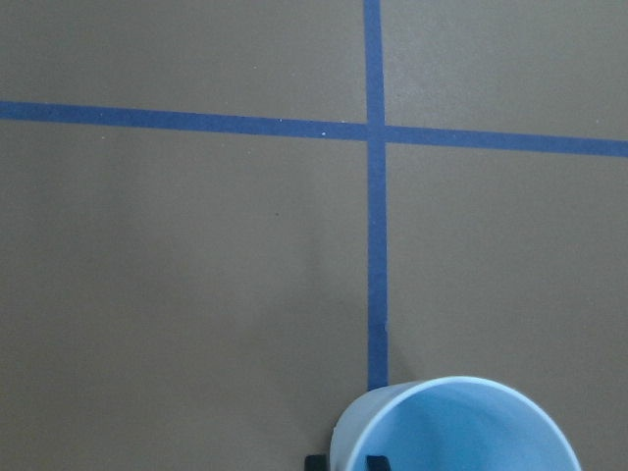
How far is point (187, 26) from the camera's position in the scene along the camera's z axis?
0.248m

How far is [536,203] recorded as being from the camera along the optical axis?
9.76 inches

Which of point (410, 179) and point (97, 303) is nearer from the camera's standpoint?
point (97, 303)

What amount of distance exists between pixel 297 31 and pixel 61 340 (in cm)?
20.0

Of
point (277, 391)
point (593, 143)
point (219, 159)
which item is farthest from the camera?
point (593, 143)

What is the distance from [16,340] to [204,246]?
3.71 inches

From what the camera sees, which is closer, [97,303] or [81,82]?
[97,303]

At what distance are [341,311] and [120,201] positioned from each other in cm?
12.3

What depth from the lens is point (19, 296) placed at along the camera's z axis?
0.695 ft

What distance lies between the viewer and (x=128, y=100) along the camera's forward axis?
0.237 meters

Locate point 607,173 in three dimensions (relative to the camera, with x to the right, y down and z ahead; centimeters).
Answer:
(16.6, -3.6, 25.6)

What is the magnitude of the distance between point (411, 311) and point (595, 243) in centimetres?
11.0

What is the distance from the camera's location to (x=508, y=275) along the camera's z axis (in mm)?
238

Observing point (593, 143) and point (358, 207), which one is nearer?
point (358, 207)

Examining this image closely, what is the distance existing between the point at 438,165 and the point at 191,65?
0.143 meters

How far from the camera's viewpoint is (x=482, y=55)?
0.864 ft

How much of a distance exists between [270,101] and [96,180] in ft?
0.319

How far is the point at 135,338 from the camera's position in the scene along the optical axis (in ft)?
0.700

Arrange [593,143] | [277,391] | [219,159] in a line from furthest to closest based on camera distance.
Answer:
[593,143], [219,159], [277,391]

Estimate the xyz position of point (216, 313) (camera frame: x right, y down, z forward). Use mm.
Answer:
(-47, 37, 219)

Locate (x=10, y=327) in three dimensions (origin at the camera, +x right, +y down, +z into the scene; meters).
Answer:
(-0.140, 0.041, 0.209)

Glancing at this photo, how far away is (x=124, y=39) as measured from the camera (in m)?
0.243

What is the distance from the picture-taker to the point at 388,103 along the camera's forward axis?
251mm
